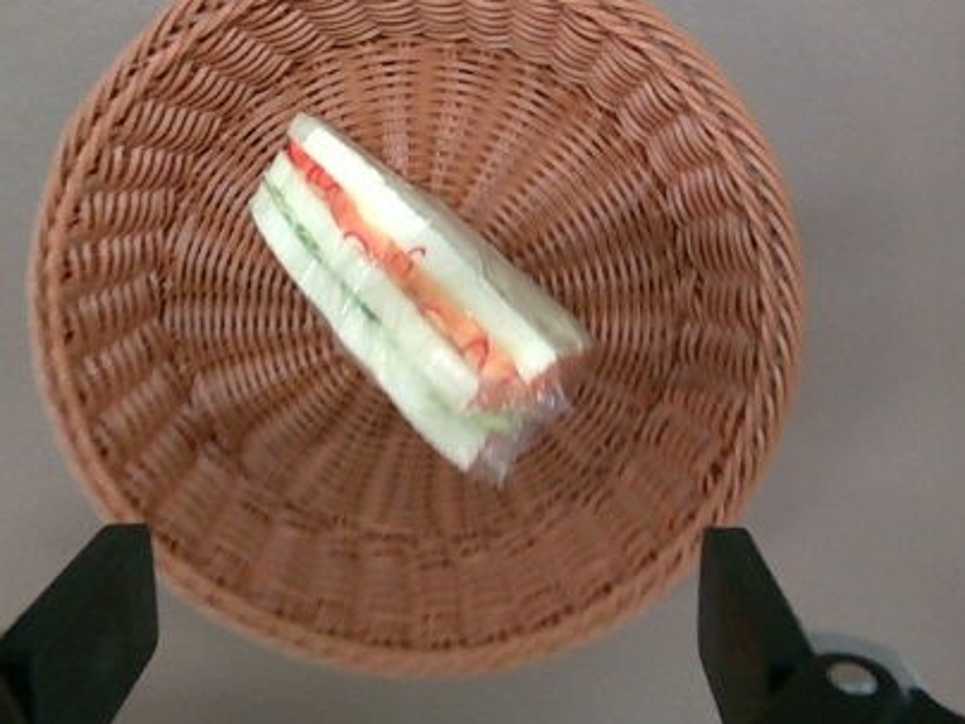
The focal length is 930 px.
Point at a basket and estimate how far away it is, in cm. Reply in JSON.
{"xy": [189, 378], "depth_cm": 39.9}
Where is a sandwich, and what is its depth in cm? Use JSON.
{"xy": [414, 290], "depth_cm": 30.3}
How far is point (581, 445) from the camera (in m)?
0.405
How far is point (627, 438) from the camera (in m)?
0.406
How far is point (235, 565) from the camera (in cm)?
38.1
